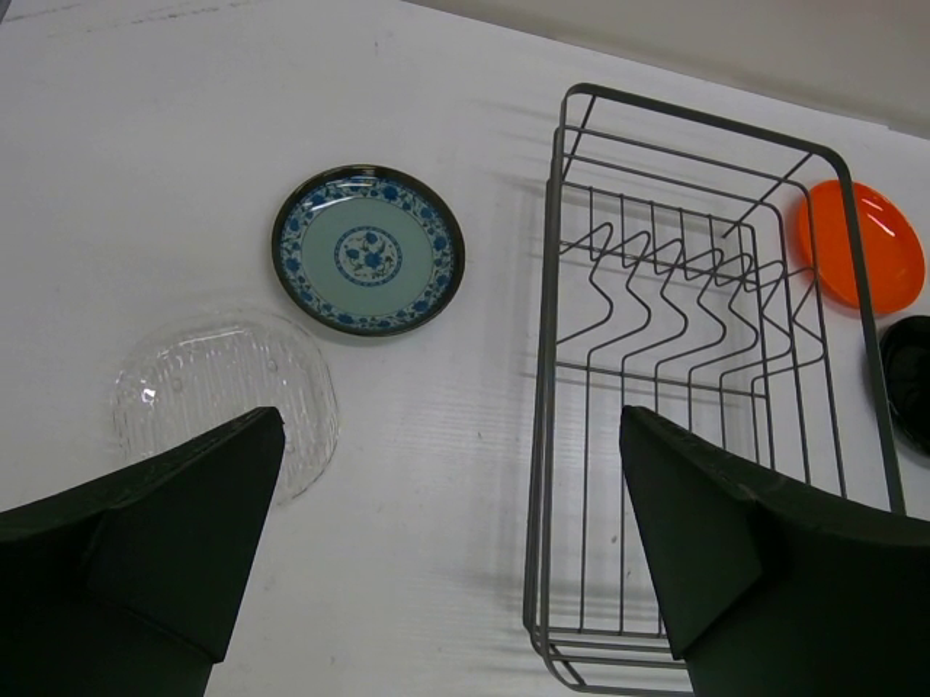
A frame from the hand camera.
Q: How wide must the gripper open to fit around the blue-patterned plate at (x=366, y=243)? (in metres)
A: 0.148 metres
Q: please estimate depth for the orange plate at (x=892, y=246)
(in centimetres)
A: 59.5 centimetres
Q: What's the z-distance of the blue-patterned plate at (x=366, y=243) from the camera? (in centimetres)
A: 46.0 centimetres
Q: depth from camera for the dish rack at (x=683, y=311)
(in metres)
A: 0.512 metres
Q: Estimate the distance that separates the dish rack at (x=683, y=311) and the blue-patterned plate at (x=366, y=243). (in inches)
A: 11.3 inches
